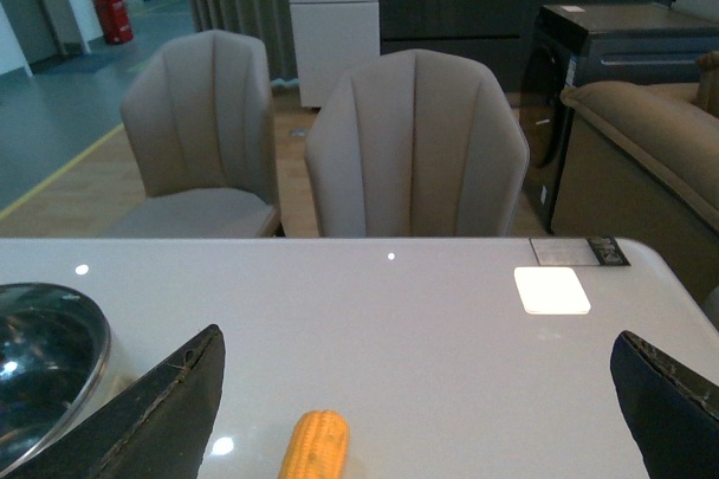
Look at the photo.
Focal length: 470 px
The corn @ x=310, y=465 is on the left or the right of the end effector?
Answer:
Left
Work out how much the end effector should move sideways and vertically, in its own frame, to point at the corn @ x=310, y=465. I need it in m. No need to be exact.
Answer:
0.06 metres left, then 0.28 metres down
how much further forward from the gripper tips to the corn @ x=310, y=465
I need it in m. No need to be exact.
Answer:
0.16 metres
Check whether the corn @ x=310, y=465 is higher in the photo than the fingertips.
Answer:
No
